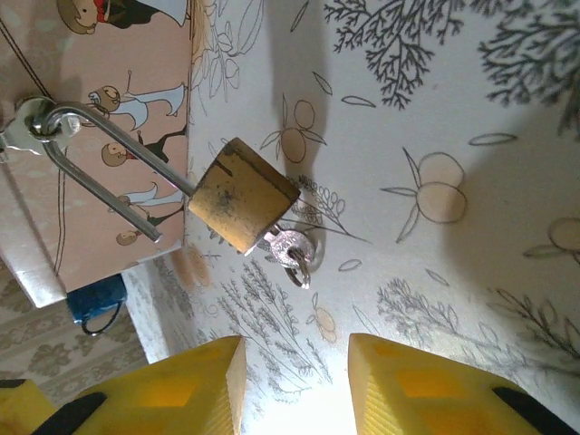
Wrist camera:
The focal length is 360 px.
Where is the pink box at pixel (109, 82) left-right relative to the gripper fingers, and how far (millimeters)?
69 millimeters to the left, approximately.
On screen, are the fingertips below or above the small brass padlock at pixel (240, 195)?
In the photo, the fingertips are below the small brass padlock at pixel (240, 195).
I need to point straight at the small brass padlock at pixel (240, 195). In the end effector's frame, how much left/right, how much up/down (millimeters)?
Go 16 millimeters to the left and 34 millimeters up.
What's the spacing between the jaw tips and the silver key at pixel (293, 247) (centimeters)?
Roughly 3.9 centimeters.
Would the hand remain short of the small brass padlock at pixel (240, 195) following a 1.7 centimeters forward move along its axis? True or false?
True
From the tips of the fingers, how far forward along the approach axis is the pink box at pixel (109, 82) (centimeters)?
About 7.0 centimeters along the axis.
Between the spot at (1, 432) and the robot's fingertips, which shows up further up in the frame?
The robot's fingertips are further up in the frame.
